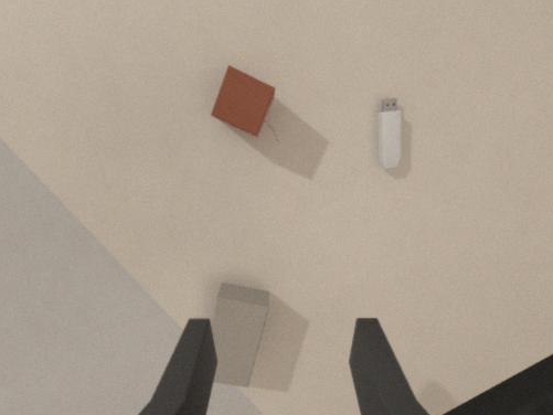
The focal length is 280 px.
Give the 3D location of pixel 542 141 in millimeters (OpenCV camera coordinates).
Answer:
(168, -41, 180)

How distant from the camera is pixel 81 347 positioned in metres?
0.198

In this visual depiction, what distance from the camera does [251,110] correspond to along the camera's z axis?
147 millimetres

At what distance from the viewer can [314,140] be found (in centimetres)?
17.5

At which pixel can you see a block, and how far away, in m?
(237,331), 0.175 m

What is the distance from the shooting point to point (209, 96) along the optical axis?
0.553ft

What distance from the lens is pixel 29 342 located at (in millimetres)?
196

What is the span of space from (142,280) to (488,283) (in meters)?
0.243

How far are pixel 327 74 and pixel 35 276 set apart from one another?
0.735 ft

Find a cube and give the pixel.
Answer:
(243, 102)

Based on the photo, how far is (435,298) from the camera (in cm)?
19.9

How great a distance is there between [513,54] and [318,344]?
0.221 metres

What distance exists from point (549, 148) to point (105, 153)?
0.275m

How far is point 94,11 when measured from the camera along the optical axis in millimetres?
159

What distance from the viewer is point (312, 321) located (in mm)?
200

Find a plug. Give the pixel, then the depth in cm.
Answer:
(390, 134), 16.8 cm

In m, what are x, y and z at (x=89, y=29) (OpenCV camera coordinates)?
(-0.099, -0.094, 0.161)
